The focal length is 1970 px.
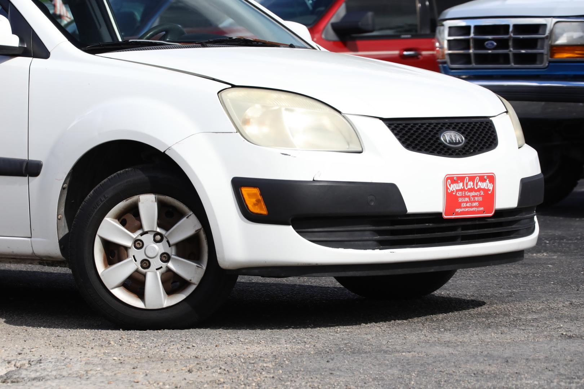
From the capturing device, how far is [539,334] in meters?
7.41

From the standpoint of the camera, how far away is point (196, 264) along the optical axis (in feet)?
25.0

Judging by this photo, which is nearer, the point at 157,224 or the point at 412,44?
the point at 157,224

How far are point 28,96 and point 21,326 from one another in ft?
3.24

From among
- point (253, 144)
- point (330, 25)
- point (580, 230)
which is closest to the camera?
point (253, 144)

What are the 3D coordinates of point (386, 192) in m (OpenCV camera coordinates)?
(0.35, -0.01, 7.40)

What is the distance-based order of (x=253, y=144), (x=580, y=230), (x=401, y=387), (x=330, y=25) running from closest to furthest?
(x=401, y=387), (x=253, y=144), (x=580, y=230), (x=330, y=25)

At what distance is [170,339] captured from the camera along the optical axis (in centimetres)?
739

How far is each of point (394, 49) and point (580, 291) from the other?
7.87m

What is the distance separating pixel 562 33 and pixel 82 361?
7.54 metres

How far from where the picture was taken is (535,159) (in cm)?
853

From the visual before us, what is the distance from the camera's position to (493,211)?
794 cm

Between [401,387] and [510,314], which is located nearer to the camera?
[401,387]

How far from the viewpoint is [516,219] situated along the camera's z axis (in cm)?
825

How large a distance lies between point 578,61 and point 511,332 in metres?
6.22

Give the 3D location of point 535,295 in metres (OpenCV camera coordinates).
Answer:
(1.14, 0.47, 9.21)

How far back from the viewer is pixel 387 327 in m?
7.88

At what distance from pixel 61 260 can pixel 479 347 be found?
83.5 inches

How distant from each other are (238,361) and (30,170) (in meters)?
1.83

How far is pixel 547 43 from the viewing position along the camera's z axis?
1376 centimetres

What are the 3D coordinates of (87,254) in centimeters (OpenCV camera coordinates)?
(-81, 24, 782)

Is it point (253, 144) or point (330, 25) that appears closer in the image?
point (253, 144)

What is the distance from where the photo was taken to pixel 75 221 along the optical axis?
785cm
